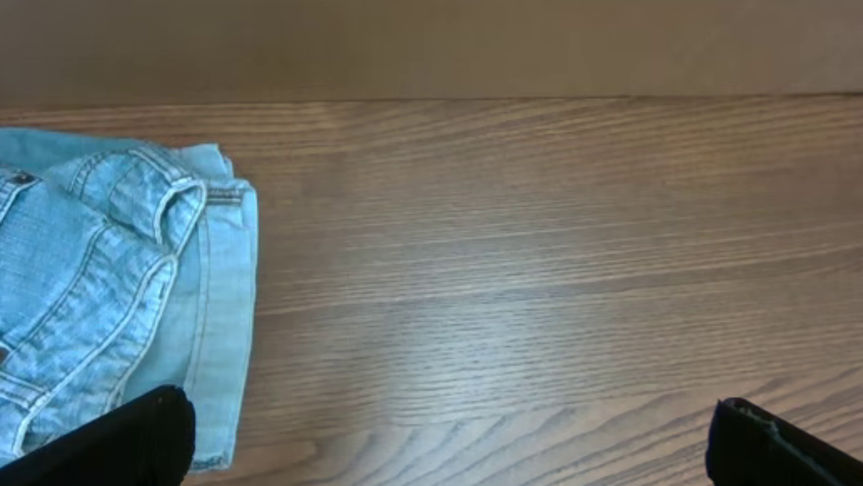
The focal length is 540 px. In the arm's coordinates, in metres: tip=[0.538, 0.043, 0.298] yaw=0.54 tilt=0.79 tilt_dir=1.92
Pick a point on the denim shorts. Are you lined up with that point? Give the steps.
Denim shorts: pixel (87, 232)
Spot straight below the gripper: (368, 406)
Gap right in the picture ≈ -0.176 m
Gap up in the picture ≈ 0.096 m
Picture right, in the arm's axes = (cos(yaw), sin(yaw)) = (cos(0.54), sin(0.54)) = (0.858, 0.514)
Picture up, in the arm's axes = (-sin(yaw), cos(yaw)) = (-0.514, 0.858)
Move = gap right × picture right + gap up × picture up = -0.176 × (0.858, 0.514) + 0.096 × (-0.514, 0.858) = (-0.200, -0.008) m
New position = tip + move = (0.538, 0.043) + (-0.200, -0.008) = (0.338, 0.035) m
Distance to move = √((-0.200)² + (-0.008)²) = 0.200 m
Lined up (within 0.02 m)? 0.200 ≥ 0.02, so no
